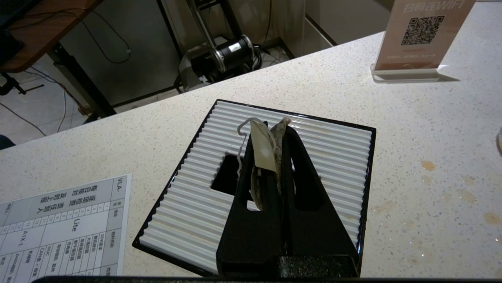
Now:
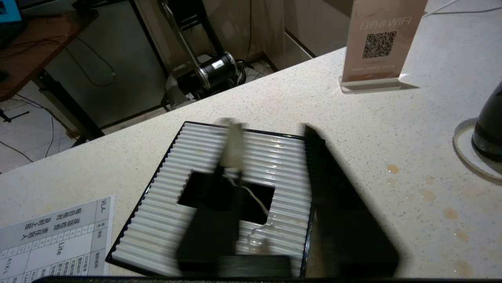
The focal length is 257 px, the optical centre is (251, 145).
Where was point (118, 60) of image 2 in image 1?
[132, 38]
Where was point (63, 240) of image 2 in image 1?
[79, 217]
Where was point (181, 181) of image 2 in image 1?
[214, 163]
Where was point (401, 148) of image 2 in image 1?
[438, 144]
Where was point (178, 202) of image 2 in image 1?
[211, 186]
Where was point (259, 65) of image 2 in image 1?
[275, 51]
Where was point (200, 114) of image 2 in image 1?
[221, 95]
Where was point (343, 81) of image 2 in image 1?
[376, 69]
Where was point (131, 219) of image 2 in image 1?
[160, 202]
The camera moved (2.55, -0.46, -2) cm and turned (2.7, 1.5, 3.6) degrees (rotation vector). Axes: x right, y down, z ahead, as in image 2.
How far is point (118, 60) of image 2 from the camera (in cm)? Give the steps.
Match in image 1: (132, 38)
Lens distortion: small
Without the rotation = (132, 38) rotated by (-2.7, -1.5, -3.6) degrees = (120, 58)
Parallax in x = 120 - 118 = 2 px, too small to triangulate
Depth by eye: about 159.6 cm
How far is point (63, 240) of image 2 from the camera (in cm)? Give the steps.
Match in image 1: (79, 217)
Lens distortion: small
Without the rotation = (79, 217) rotated by (-2.7, -1.5, -3.6) degrees = (72, 243)
Parallax in x = 72 - 63 = 9 px, too small to triangulate
Depth by eye: about 34.6 cm
